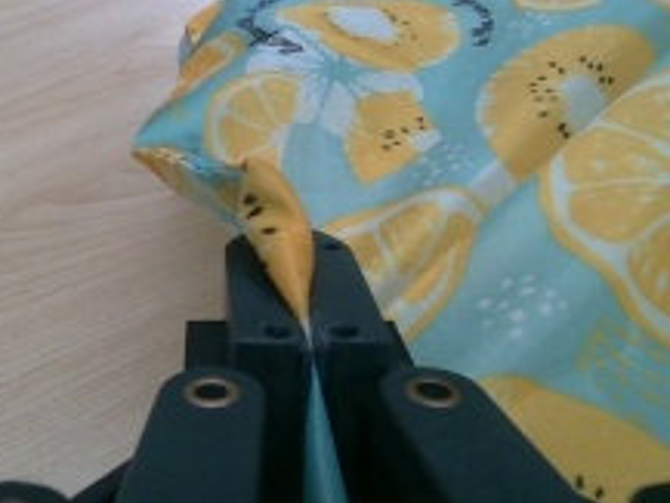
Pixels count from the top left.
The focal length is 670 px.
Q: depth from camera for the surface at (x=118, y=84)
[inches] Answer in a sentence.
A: The distance between the lens and the surface at (x=118, y=84) is 10.7 in.
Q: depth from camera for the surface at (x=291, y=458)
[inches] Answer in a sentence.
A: The distance between the lens and the surface at (x=291, y=458) is 3.3 in.
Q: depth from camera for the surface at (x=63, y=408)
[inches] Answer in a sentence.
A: The distance between the lens and the surface at (x=63, y=408) is 7.4 in.
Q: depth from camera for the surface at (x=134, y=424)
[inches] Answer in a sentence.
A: The distance between the lens and the surface at (x=134, y=424) is 7.5 in.
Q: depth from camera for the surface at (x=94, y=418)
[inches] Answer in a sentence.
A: The distance between the lens and the surface at (x=94, y=418) is 7.5 in.
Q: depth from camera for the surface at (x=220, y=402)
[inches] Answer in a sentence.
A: The distance between the lens and the surface at (x=220, y=402) is 2.8 in.
